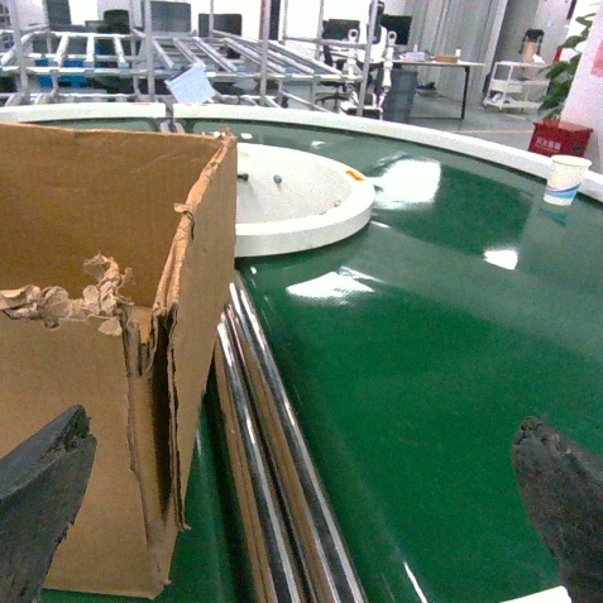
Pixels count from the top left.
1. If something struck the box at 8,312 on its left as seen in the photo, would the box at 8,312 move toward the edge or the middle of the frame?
the middle
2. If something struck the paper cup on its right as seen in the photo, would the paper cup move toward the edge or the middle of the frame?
the middle
